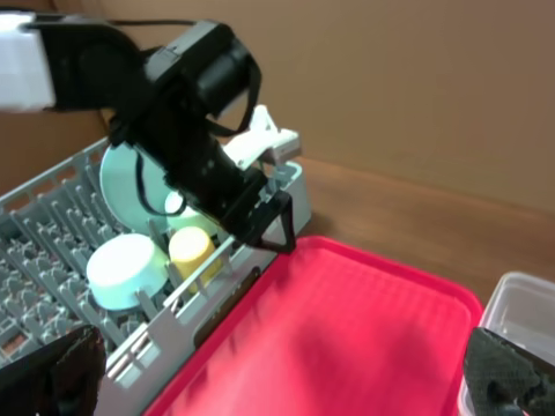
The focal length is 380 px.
**From the camera, how far is pixel column 335, row 31? No need to be exact. Spell it out.**
sixty-four centimetres

**Between pixel column 463, row 223 and pixel column 491, row 394, how far is it? No need to be exact. Spell it out.**
fifty-nine centimetres

**How far do you reckon pixel column 143, row 220 is from pixel column 42, row 273? No need to be exact. Spell it out.**
twenty centimetres

**camera to pixel column 42, row 273 distance pls
No need to be exact. Spell it out.**
sixty-three centimetres

**How far away from the viewer does pixel column 143, row 220 sit? No need to be exact. Spell it out.**
sixty-one centimetres

**Estimate depth: pixel column 491, row 394. No need to be exact. Spell it out.**
eight centimetres

